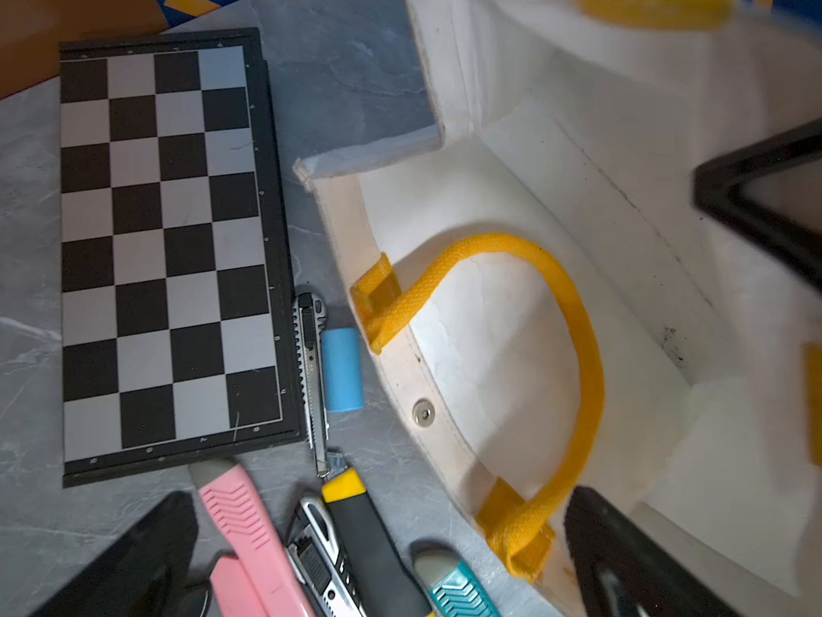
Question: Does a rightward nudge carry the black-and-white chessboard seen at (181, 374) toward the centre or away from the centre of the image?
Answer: Toward the centre.

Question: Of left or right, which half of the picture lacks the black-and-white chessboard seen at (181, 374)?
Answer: Right.

